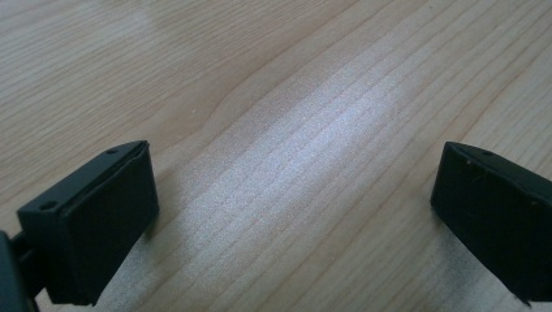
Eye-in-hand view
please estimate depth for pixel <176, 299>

about 3.4 inches

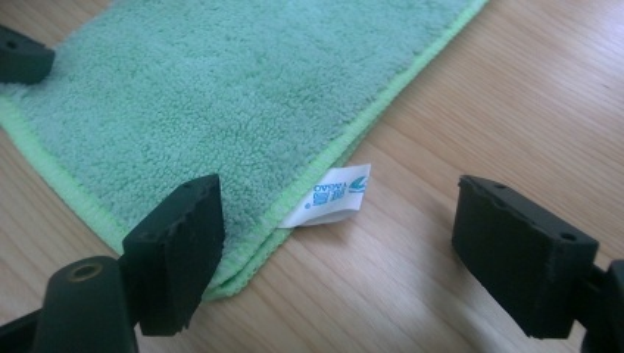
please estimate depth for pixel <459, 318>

about 3.7 inches

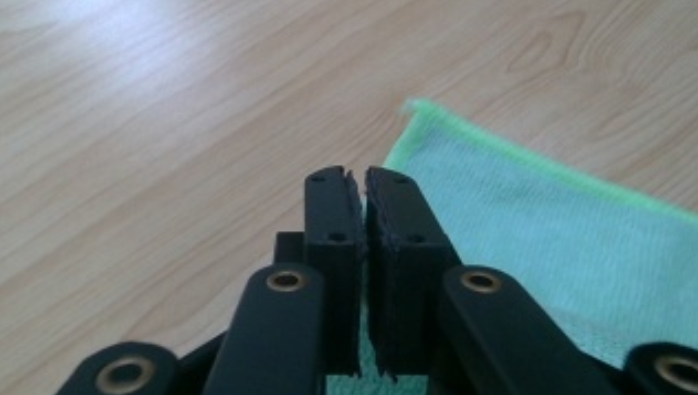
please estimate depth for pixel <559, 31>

about 9.4 inches

